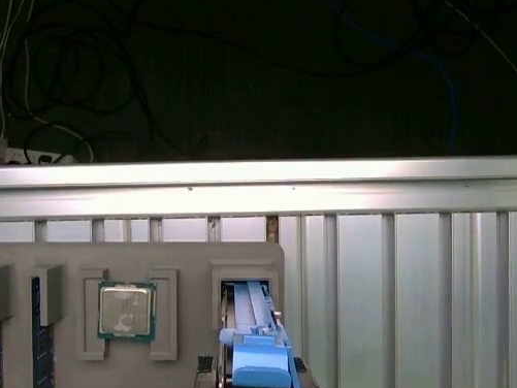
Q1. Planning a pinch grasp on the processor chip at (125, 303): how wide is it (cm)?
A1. approx. 3.5 cm

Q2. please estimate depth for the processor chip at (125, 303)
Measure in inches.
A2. approx. 10.4 in

